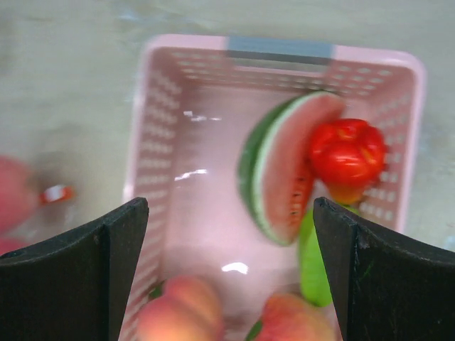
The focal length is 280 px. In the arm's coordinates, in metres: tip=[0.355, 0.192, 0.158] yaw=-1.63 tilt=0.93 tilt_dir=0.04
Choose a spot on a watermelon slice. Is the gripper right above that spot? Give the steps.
Watermelon slice: pixel (275, 177)
Going straight down, the gripper lands at: (246, 195)
Gap right in the picture ~ 0.025 m
Gap up in the picture ~ 0.016 m
Picture right, in the arm's axes = (cos(yaw), sin(yaw)) = (cos(-1.63), sin(-1.63)) = (-0.059, -0.998)
Picture up, in the arm's axes = (-sin(yaw), cos(yaw)) = (0.998, -0.059)
Move = gap right * picture right + gap up * picture up = 0.025 * (-0.059, -0.998) + 0.016 * (0.998, -0.059) = (0.014, -0.026) m
Target = tip + move = (0.355, 0.192) + (0.014, -0.026) = (0.369, 0.166) m
Length of the move = sqrt(0.014**2 + (-0.026)**2) = 0.030 m
Lined up (within 0.02 m)? 0.030 >= 0.02, so no
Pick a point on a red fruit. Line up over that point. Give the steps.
Red fruit: pixel (19, 202)
Going straight down, the gripper lands at: (246, 195)
Gap right in the picture ~ -0.212 m
Gap up in the picture ~ -0.006 m
Picture right, in the arm's axes = (cos(yaw), sin(yaw)) = (cos(-1.63), sin(-1.63)) = (-0.059, -0.998)
Picture up, in the arm's axes = (-sin(yaw), cos(yaw)) = (0.998, -0.059)
Move = gap right * picture right + gap up * picture up = -0.212 * (-0.059, -0.998) + (-0.006) * (0.998, -0.059) = (0.007, 0.212) m
Target = tip + move = (0.355, 0.192) + (0.007, 0.212) = (0.362, 0.404) m
Length of the move = sqrt(0.007**2 + 0.212**2) = 0.212 m
Already lined up (within 0.02 m)? 0.212 >= 0.02, so no
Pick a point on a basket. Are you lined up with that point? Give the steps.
Basket: pixel (207, 88)
Going straight down, the gripper lands at: (246, 195)
Gap right in the picture ~ -0.043 m
Gap up in the picture ~ 0.110 m
Picture right, in the arm's axes = (cos(yaw), sin(yaw)) = (cos(-1.63), sin(-1.63)) = (-0.059, -0.998)
Picture up, in the arm's axes = (-sin(yaw), cos(yaw)) = (0.998, -0.059)
Move = gap right * picture right + gap up * picture up = -0.043 * (-0.059, -0.998) + 0.110 * (0.998, -0.059) = (0.112, 0.036) m
Target = tip + move = (0.355, 0.192) + (0.112, 0.036) = (0.467, 0.228) m
Length of the move = sqrt(0.112**2 + 0.036**2) = 0.118 m
Lined up (within 0.02 m)? 0.118 >= 0.02, so no
